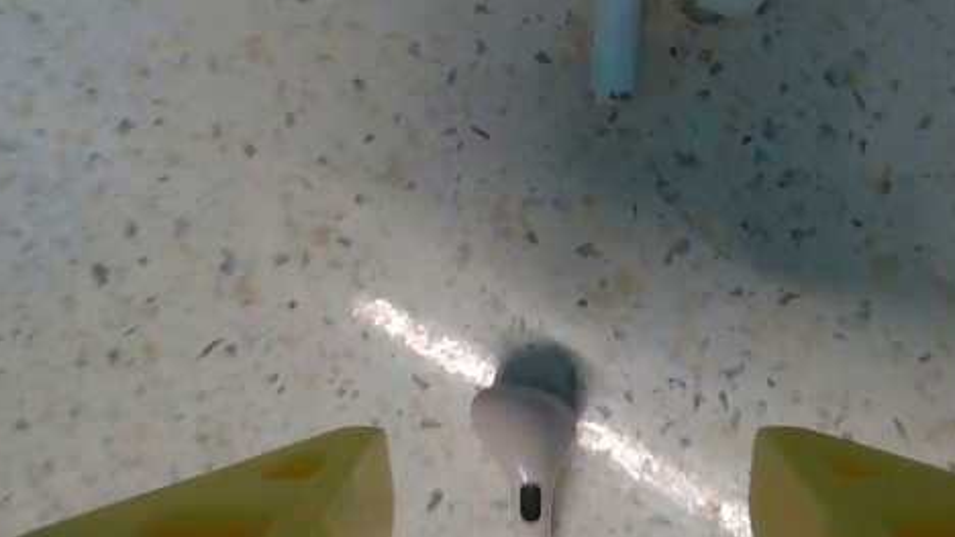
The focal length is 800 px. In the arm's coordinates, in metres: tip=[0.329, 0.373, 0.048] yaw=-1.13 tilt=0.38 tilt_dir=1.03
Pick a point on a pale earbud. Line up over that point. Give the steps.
Pale earbud: at (523, 444)
Where the gripper would land: (614, 360)
Offset right in the picture ≈ -0.011 m
Offset up in the picture ≈ -0.010 m
Picture right, in the arm's axes = (cos(yaw), sin(yaw)) = (cos(-1.13), sin(-1.13)) = (0.427, -0.904)
Picture up, in the arm's axes = (-sin(yaw), cos(yaw)) = (0.904, 0.427)
Move = offset right × picture right + offset up × picture up = -0.011 × (0.427, -0.904) + (-0.010) × (0.904, 0.427) = (-0.014, 0.006) m
Target = tip + move = (0.329, 0.373) + (-0.014, 0.006) = (0.315, 0.379) m
Length of the move = √((-0.014)² + 0.006²) = 0.015 m
Lined up before the move (within 0.02 m)? 0.015 < 0.02, so yes
